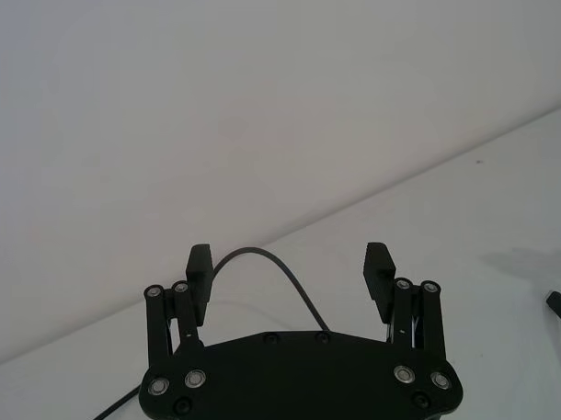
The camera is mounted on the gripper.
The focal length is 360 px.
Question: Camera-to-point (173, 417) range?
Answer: 9 cm.

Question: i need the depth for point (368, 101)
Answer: 44 cm.

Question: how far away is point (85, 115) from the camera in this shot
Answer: 30 cm.

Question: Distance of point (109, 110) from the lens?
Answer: 31 cm.

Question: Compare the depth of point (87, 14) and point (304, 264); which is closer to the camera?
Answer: Point (87, 14).

